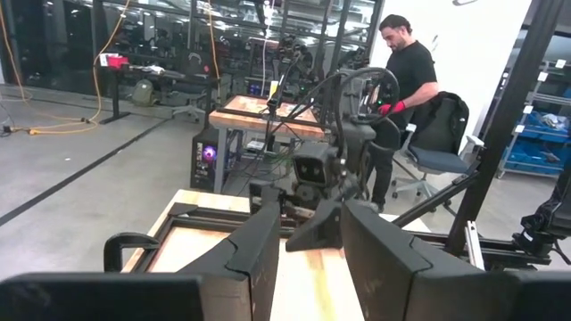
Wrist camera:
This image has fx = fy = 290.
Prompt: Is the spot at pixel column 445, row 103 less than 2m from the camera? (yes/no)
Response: no

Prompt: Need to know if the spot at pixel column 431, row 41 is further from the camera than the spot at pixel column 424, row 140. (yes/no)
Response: yes

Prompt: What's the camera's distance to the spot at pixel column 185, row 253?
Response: 0.61m

